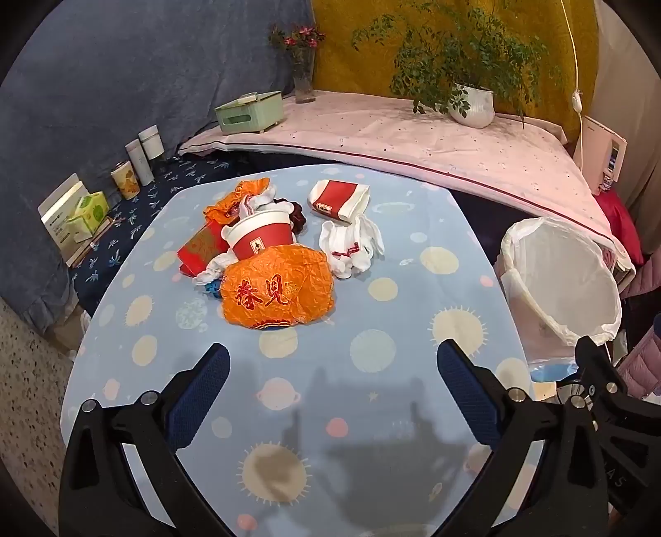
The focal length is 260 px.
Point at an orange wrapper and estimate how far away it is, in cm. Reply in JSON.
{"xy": [283, 286], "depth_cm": 28.3}
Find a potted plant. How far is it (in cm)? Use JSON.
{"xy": [301, 55], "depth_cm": 83.8}
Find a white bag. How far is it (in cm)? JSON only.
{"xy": [540, 252], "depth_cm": 37.1}
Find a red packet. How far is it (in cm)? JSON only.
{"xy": [207, 243], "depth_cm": 35.0}
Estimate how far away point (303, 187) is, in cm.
48.5
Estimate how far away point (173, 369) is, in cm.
25.0
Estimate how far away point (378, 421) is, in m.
0.199
